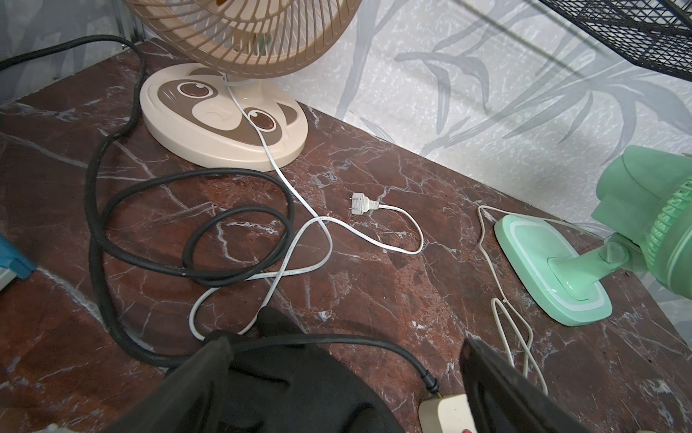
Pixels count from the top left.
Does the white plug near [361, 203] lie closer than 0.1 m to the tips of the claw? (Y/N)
N.
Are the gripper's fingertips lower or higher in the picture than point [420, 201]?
Lower.
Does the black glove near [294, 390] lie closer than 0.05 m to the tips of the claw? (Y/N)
N.
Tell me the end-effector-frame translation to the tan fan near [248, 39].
Left: 0.092 m; up: 0.123 m; forward: 0.218 m.
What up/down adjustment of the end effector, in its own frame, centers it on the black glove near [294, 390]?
Down: 0.110 m.
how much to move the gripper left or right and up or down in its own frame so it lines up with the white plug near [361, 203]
Right: 0.024 m; down: 0.050 m.
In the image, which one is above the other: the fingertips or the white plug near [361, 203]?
The white plug near [361, 203].
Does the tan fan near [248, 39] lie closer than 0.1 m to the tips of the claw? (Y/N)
N.
